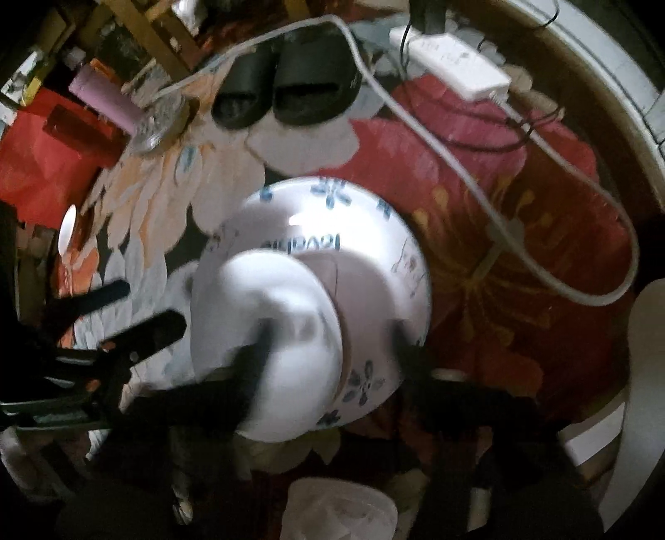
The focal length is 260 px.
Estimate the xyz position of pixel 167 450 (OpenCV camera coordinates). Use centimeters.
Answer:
(-4.7, 5.4, 4.8)

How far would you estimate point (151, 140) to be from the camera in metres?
0.300

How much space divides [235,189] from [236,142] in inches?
2.99

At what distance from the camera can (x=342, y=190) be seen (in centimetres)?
18.6

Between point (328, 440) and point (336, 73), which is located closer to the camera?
point (328, 440)

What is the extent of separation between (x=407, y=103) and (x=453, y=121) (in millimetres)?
58

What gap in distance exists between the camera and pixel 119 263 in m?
0.309

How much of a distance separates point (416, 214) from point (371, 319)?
4.22 inches

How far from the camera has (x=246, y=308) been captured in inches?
5.96

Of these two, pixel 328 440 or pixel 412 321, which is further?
pixel 328 440

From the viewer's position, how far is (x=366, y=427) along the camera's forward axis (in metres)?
0.193

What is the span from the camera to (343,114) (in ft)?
0.866

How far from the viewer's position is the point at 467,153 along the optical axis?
0.728 ft

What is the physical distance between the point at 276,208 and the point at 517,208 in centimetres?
23.2

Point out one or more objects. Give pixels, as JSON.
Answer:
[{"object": "white container", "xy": [341, 507]}]

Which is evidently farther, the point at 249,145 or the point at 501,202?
the point at 249,145

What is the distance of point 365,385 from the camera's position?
6.22 inches

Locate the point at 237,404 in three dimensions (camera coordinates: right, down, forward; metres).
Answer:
(-0.030, 0.046, 0.072)
